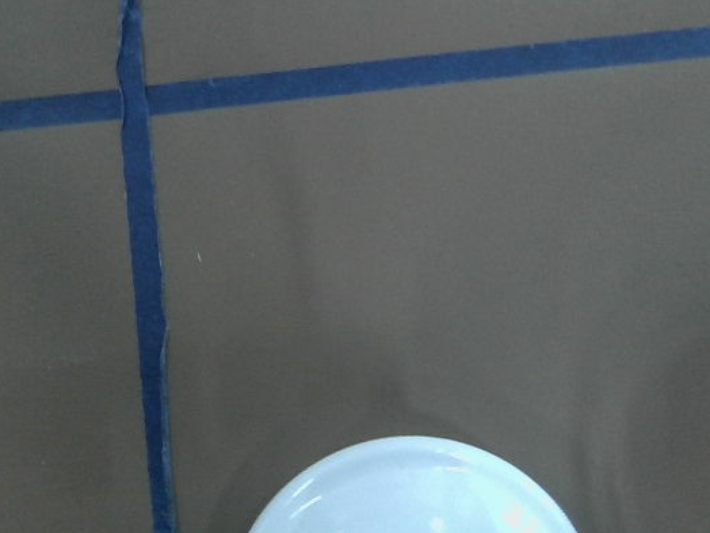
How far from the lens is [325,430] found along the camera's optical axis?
0.198m

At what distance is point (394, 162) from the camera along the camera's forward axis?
20.1cm

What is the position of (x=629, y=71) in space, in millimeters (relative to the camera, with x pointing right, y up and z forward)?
(87, 62, 202)

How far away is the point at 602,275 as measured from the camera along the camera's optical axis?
20.0 cm

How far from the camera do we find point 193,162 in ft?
0.656

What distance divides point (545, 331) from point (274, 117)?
10.9 centimetres

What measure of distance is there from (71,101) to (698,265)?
0.677 feet

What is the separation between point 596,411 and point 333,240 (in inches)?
3.85

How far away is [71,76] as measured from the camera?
0.200 m

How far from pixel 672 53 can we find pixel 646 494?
0.455 feet

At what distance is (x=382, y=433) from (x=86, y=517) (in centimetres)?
9.8

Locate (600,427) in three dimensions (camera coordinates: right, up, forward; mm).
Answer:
(76, -50, 199)

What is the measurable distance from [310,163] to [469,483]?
110 mm

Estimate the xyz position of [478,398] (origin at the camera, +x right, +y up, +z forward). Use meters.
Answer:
(0.039, -0.041, 0.199)

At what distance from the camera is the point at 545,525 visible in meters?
0.190

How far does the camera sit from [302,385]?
199mm

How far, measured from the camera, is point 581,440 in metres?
0.199

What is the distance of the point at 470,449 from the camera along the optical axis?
19.1 cm
